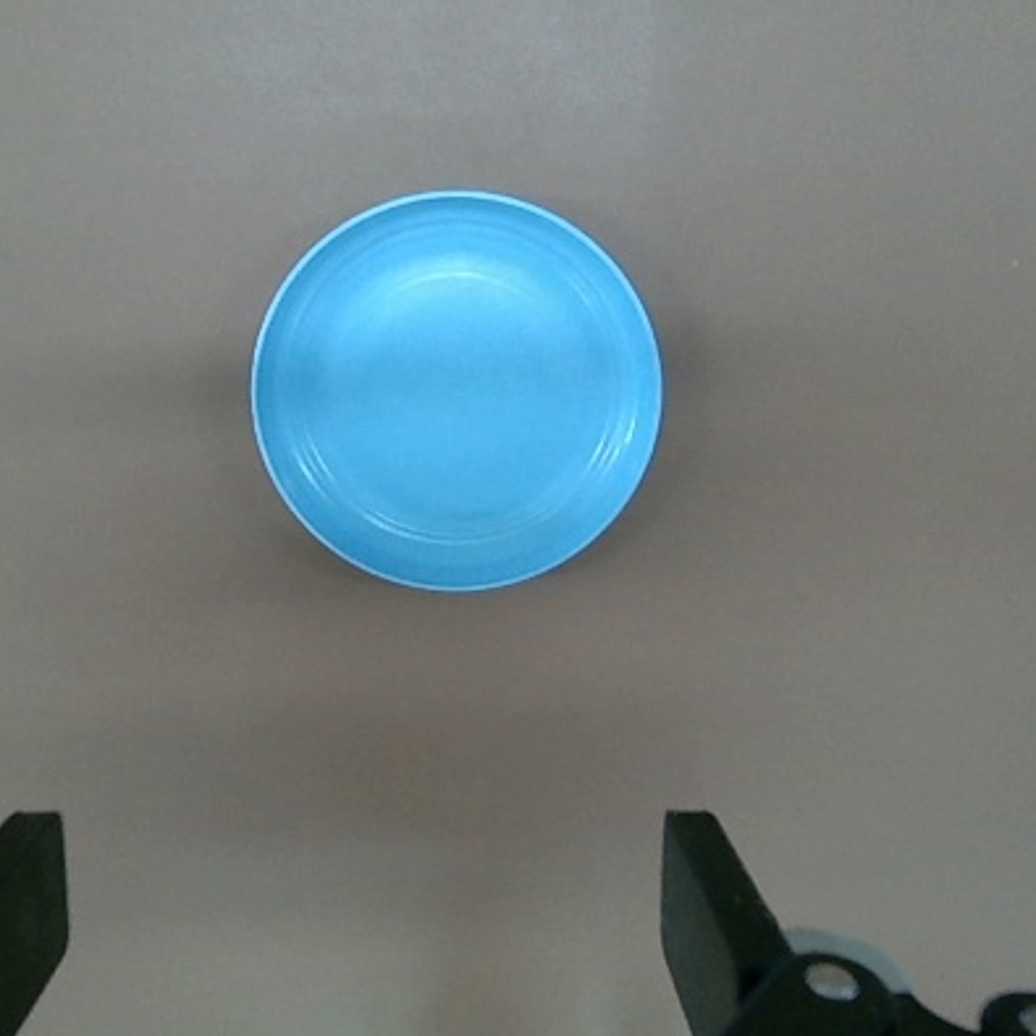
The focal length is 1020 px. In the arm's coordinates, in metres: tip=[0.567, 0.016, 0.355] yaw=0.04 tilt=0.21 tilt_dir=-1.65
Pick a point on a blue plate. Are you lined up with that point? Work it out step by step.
Blue plate: pixel (460, 365)
Spot straight below the gripper: (425, 365)
Gap right in the image ~ 0.017 m
Gap up in the image ~ -0.001 m
Image right, in the arm's axes = (cos(yaw), sin(yaw)) = (cos(0.04), sin(0.04)) = (0.999, 0.040)
Image up, in the arm's axes = (-sin(yaw), cos(yaw)) = (-0.040, 0.999)
Move = gap right * image right + gap up * image up = 0.017 * (0.999, 0.040) + (-0.001) * (-0.040, 0.999) = (0.017, 0.000) m
New position = tip + move = (0.567, 0.016) + (0.017, 0.000) = (0.584, 0.016) m
Distance to move = sqrt(0.017**2 + 0.000**2) = 0.017 m
Lined up (within 0.02 m)? 0.017 < 0.02, so yes
